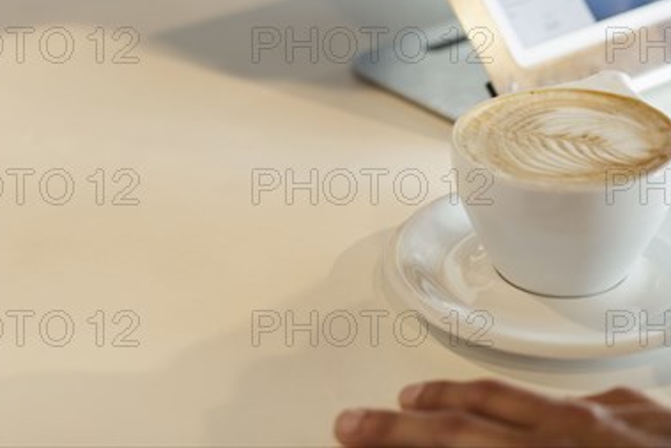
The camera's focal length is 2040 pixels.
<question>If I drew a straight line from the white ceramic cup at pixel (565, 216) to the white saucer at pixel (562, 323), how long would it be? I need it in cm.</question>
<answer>Close to 4.9cm.</answer>
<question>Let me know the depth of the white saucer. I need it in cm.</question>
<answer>About 87.8cm.</answer>
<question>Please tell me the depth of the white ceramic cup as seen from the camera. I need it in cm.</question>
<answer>The depth is 86.2cm.</answer>
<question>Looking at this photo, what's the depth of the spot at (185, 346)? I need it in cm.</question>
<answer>Depth: 88.6cm.</answer>
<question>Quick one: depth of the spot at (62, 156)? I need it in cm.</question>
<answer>Roughly 103.4cm from the viewpoint.</answer>
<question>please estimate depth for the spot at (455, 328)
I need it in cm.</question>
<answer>Its depth is about 87.4cm.</answer>
